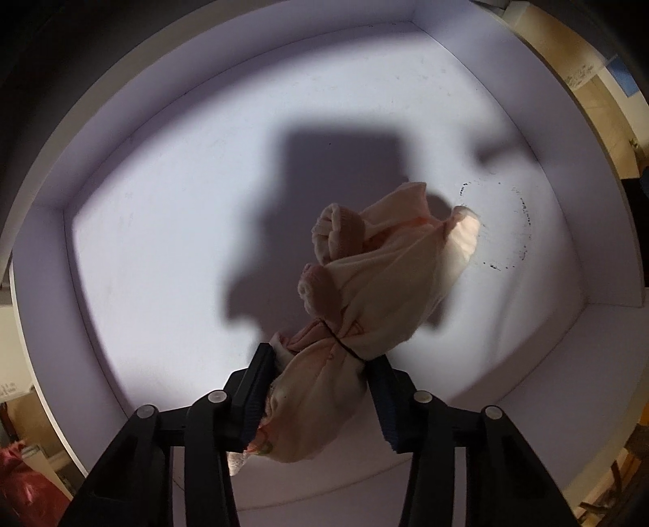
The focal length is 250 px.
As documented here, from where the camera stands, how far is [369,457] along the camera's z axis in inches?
5.36

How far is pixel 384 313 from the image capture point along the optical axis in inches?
3.66

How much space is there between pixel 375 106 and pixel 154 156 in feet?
0.556

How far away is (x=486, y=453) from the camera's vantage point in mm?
47

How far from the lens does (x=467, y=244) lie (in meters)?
0.088

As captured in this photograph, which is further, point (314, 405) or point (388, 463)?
point (388, 463)

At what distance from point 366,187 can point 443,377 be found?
0.126 meters

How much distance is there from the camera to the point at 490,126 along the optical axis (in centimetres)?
12.7

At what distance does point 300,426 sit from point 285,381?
2.3 centimetres

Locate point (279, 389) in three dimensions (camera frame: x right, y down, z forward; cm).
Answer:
(-1.6, 4.4, 9.4)

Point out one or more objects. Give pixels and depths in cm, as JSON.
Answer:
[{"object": "white drawer", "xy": [162, 227], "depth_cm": 14.5}]

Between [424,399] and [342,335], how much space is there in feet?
0.133

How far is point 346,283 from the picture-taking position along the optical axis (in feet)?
0.311

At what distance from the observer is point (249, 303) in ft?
0.468

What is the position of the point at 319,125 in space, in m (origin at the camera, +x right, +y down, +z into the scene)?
(0.000, -0.102, 0.140)

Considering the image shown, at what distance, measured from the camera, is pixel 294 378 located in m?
0.095

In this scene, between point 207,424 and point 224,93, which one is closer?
point 207,424

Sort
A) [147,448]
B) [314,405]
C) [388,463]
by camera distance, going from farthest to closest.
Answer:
[388,463], [314,405], [147,448]
